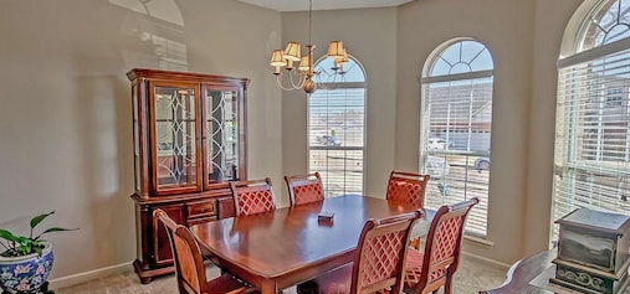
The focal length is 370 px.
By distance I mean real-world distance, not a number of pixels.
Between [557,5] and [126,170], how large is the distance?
13.5ft

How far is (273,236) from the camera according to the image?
2446 mm

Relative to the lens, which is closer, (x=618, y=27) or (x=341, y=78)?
(x=618, y=27)

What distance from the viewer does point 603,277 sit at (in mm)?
1422

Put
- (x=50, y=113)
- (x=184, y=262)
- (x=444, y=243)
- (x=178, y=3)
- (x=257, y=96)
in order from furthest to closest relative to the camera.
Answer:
(x=257, y=96) → (x=178, y=3) → (x=50, y=113) → (x=444, y=243) → (x=184, y=262)

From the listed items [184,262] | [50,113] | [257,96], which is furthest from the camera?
[257,96]

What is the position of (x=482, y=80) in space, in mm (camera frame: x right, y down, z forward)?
(1734, -700, 4034)

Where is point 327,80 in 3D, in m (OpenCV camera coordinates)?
(0.15, -0.89, 4.95)

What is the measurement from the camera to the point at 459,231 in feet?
8.90

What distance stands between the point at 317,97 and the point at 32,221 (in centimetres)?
338

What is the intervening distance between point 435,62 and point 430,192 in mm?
1550

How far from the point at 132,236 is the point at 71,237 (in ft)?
1.80

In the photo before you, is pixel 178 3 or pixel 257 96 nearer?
pixel 178 3

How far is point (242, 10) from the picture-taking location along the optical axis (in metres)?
4.42

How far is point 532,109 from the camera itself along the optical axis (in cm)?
360

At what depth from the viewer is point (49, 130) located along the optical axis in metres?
3.10

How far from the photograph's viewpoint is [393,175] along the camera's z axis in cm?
381

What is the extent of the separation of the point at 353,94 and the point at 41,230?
3.71 metres

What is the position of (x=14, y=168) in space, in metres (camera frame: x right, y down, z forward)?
(-2.55, 0.18, 2.95)

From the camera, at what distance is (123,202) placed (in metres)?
3.58

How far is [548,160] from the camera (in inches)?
134

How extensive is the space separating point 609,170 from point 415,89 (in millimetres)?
2184
